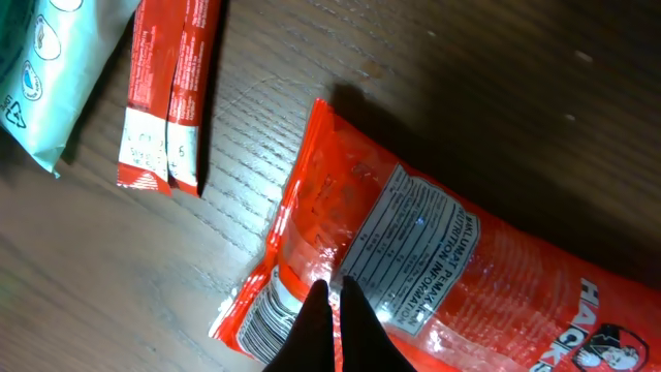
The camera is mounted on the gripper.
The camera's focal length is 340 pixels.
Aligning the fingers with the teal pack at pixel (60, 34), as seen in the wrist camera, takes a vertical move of 0.071 metres up.
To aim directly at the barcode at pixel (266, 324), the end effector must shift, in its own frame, down.
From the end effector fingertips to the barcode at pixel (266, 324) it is 0.037 metres.
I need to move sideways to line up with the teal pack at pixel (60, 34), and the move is 0.079 metres to the left.
